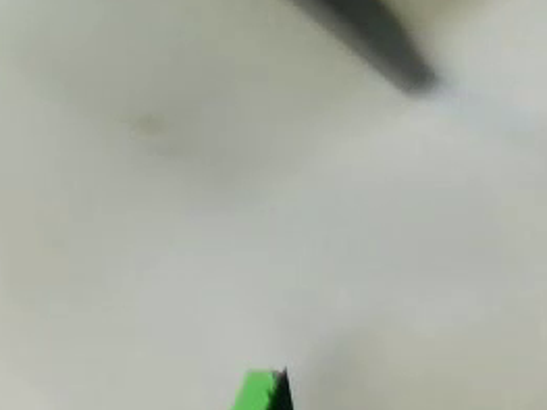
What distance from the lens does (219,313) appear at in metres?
0.232

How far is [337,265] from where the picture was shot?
22.9cm

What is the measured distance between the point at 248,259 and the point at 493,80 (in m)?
0.095

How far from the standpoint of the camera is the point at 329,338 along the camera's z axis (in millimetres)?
227

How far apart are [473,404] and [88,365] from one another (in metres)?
0.123

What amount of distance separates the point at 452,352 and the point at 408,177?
55mm

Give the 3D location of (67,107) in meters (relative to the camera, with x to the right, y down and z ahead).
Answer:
(-0.069, -0.033, 0.246)

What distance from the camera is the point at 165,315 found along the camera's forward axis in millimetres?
235

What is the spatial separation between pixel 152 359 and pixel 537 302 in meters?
0.122

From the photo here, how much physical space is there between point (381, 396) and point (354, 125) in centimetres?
8.4

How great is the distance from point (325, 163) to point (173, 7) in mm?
74

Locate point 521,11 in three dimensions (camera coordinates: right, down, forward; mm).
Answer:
(80, -61, 227)

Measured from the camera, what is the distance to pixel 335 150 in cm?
23.2

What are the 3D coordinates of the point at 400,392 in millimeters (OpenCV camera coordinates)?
(39, 57, 223)

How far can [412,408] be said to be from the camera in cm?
22.2

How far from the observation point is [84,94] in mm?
245

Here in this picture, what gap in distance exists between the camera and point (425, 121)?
0.751ft

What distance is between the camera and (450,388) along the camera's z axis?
0.221 metres
